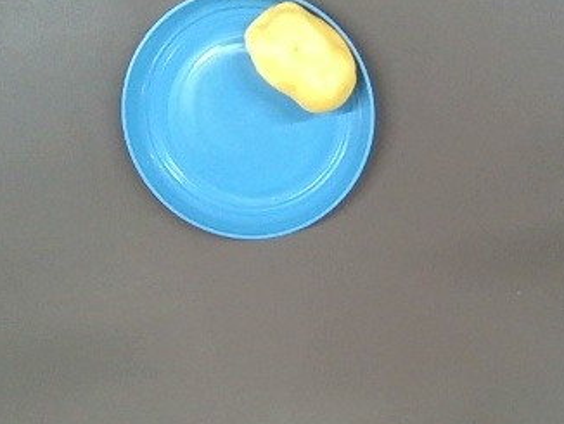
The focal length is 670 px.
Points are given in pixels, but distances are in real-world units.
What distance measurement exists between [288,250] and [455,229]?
0.145 metres

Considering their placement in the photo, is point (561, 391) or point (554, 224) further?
point (561, 391)

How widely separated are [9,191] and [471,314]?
1.356 ft

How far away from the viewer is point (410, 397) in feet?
1.990

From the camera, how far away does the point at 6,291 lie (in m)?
0.610

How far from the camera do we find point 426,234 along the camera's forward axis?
0.567 m

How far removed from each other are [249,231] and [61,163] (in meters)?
0.169

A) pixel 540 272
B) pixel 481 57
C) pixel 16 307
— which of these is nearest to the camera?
pixel 481 57

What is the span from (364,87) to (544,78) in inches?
5.79

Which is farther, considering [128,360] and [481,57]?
[128,360]

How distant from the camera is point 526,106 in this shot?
1.753 ft

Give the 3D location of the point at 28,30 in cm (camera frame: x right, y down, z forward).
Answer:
(-20.3, -14.6, 55.0)

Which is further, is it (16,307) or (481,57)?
(16,307)

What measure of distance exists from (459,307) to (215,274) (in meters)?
0.216

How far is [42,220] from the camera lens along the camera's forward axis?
59.0cm

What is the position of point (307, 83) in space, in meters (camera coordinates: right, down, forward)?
(0.019, -0.094, 0.490)

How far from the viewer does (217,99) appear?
549 millimetres

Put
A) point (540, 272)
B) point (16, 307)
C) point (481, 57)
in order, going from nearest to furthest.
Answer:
point (481, 57)
point (540, 272)
point (16, 307)

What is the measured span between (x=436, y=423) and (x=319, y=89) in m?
0.331

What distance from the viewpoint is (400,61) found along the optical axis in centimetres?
53.3

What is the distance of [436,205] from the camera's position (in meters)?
0.560

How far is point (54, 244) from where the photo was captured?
595mm

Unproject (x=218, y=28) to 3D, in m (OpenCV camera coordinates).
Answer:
(-0.049, -0.145, 0.533)
